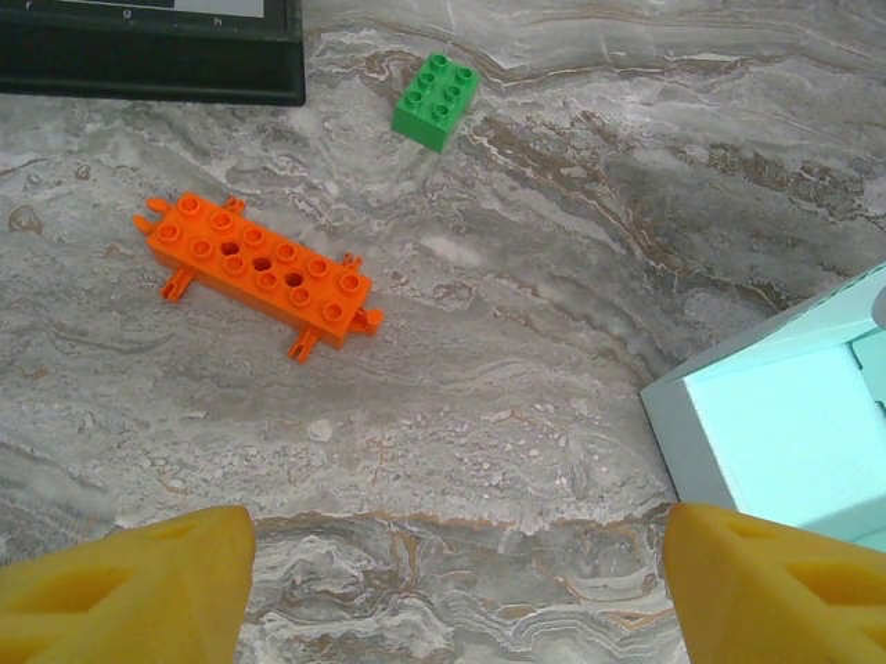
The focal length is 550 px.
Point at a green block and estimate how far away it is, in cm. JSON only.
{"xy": [436, 101], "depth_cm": 29.8}
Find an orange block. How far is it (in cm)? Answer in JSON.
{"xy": [260, 270], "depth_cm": 25.4}
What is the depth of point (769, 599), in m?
0.064
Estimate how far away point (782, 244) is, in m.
0.340
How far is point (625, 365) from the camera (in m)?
0.286
